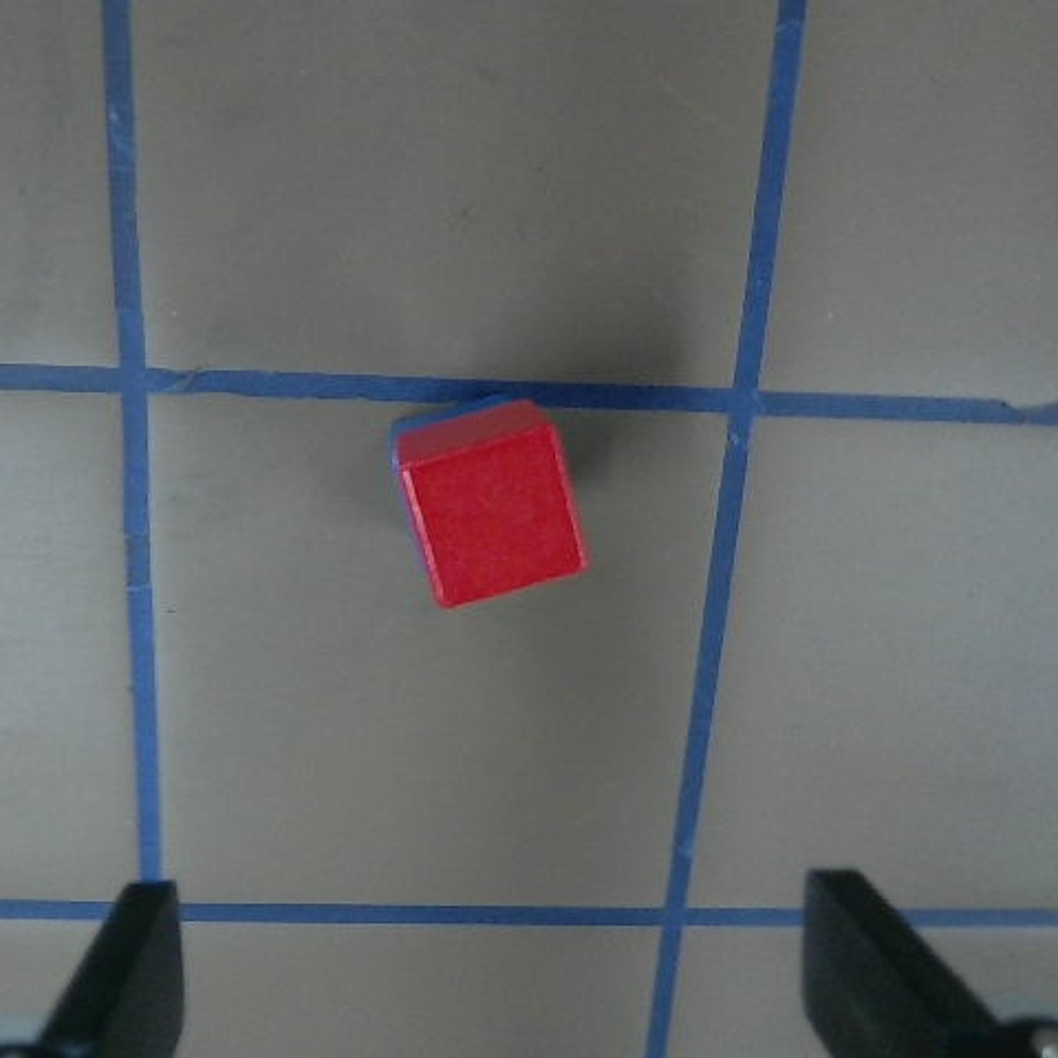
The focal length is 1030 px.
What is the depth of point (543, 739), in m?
0.441
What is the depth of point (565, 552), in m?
0.321
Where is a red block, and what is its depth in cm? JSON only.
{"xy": [481, 468], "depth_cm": 31.4}
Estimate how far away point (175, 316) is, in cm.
38.5
